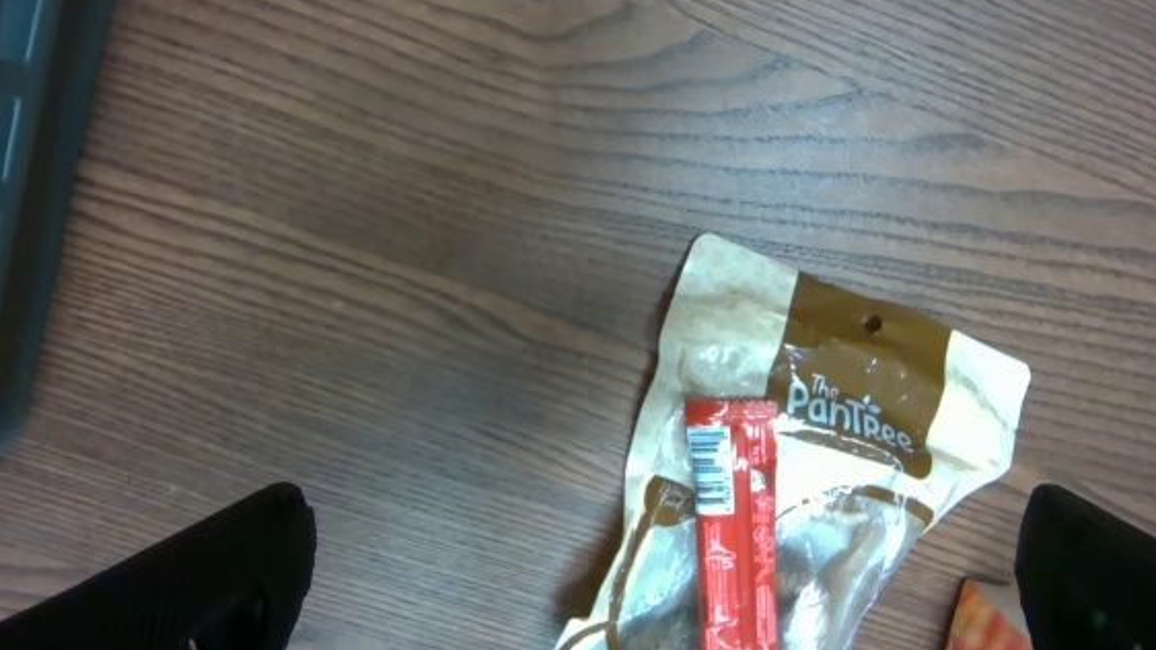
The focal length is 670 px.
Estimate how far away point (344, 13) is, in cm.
24.3
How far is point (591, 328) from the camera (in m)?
0.266
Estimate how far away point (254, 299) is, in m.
0.257
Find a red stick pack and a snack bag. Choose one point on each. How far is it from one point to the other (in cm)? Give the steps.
Red stick pack: at (729, 424), depth ≈ 24.4 cm
Snack bag: at (897, 395), depth ≈ 25.7 cm
Gap in the image plane ≈ 6.7 cm
Depth gap = 25.7 − 24.4 = 1.3 cm
Straight-line distance = √(gap in the image plane² + depth gap²) = √(6.7² + 1.3²) = 6.8 cm
